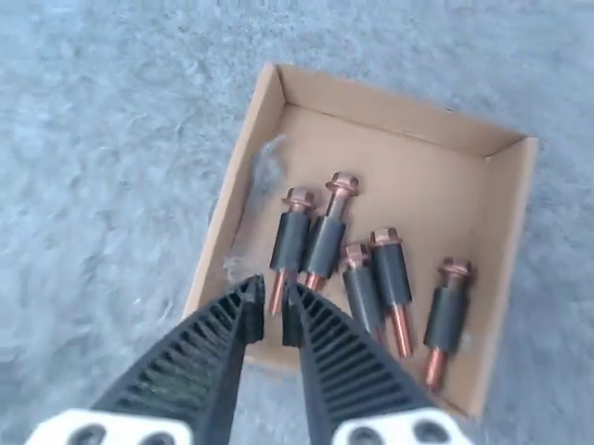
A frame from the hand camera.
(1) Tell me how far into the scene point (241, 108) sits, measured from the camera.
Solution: Around 30.4 cm.
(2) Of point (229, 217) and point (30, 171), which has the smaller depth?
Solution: Point (229, 217).
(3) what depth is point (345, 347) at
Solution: Around 10.1 cm.
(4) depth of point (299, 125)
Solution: Around 29.5 cm.
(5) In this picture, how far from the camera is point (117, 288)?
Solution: Around 27.7 cm.
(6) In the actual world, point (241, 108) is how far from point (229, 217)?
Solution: Around 9.5 cm.
